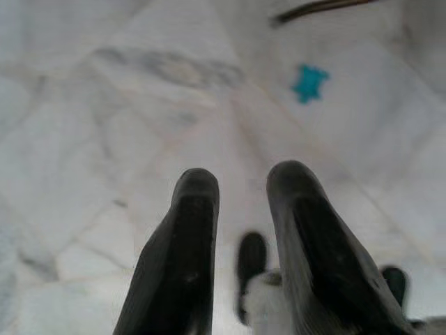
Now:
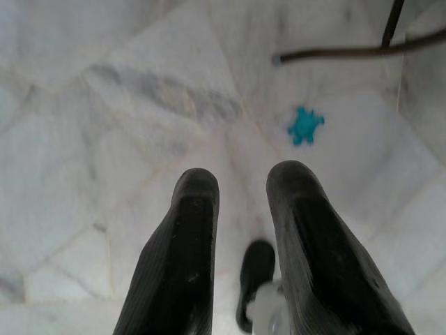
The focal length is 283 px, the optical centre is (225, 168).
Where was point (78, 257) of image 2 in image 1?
[103, 234]
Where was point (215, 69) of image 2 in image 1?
[215, 38]
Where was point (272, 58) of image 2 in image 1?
[270, 20]
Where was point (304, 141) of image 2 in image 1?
[310, 98]
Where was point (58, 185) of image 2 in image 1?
[77, 168]
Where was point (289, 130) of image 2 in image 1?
[294, 89]
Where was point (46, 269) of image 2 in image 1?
[74, 248]
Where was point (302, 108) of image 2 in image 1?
[305, 66]
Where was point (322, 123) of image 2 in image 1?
[326, 78]
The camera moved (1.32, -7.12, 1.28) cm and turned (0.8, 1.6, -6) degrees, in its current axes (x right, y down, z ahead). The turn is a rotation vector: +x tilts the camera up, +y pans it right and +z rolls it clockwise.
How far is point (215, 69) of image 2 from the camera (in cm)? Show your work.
In image 1: (215, 38)
Lens distortion: small
Without the rotation = (215, 38) rotated by (-0.8, -1.6, 6) degrees = (221, 42)
Parallax in y = 42 - 69 = -27 px
Pixels from centre = 42 - 168 = -126 px
Depth = (focal length * move down - pixels from centre * move ahead) / parallax = (283 * (-7.12) - (-126) * 1.28) / (-27) = (-2014.96 - (-161.28)) / (-27) = -1853.68 / (-27) = 68.7 cm
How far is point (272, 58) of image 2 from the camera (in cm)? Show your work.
In image 1: (270, 20)
Lens distortion: small
Without the rotation = (270, 20) rotated by (-0.8, -1.6, 6) degrees = (276, 31)
Parallax in y = 31 - 58 = -27 px
Pixels from centre = 31 - 168 = -137 px
Depth = (focal length * move down - pixels from centre * move ahead) / parallax = (283 * (-7.12) - (-137) * 1.28) / (-27) = (-2014.96 - (-175.36)) / (-27) = -1839.6 / (-27) = 68.1 cm
